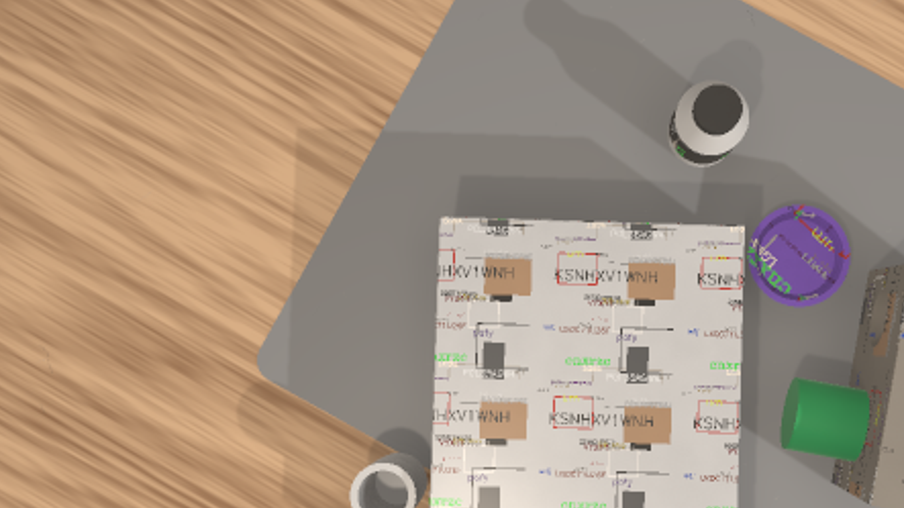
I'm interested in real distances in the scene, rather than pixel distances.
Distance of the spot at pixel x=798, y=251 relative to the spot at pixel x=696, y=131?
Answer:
~131 millimetres
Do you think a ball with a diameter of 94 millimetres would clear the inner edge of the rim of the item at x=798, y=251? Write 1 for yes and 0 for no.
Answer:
0
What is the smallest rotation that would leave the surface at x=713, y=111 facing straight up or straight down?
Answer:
~0 deg
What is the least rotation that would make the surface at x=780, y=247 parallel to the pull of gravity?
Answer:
~90 deg
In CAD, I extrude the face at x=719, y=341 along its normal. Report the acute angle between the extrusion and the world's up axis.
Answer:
~0 deg
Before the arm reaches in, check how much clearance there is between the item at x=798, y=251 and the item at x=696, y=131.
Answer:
~50 millimetres
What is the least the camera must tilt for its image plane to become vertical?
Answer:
~83 deg
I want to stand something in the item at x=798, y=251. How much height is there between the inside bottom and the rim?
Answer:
~9 millimetres
